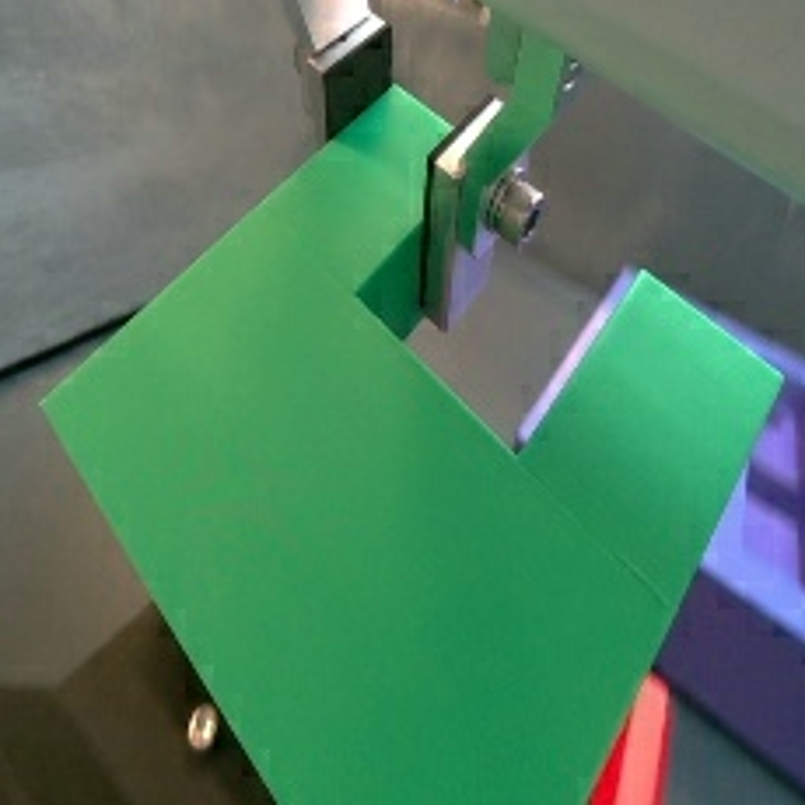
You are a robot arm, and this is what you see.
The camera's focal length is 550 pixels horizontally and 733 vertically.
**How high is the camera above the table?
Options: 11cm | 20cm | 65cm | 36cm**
20cm

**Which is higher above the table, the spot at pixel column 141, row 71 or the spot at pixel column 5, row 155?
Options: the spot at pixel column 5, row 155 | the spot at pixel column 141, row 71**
the spot at pixel column 141, row 71

